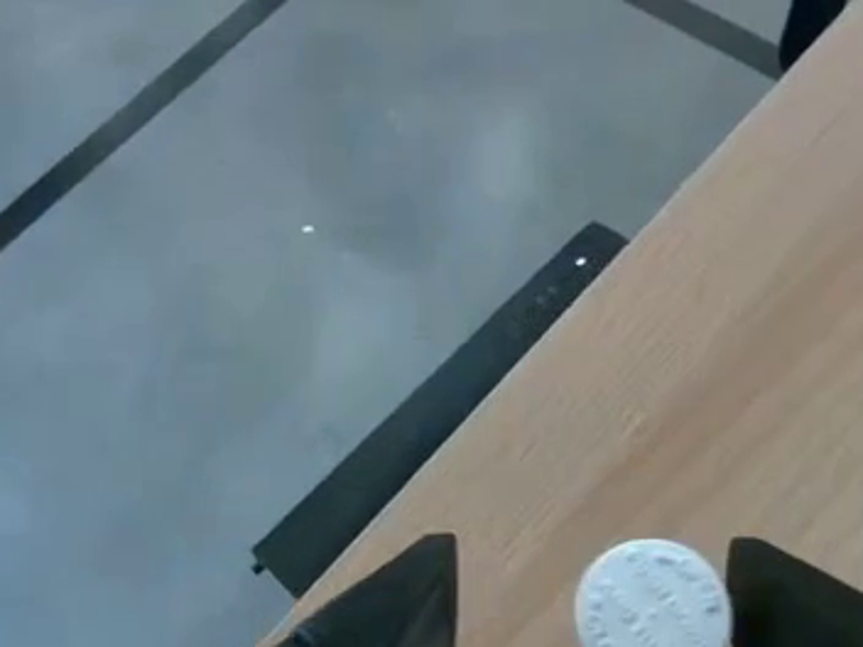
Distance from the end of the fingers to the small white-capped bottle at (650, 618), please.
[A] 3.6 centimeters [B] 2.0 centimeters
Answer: B
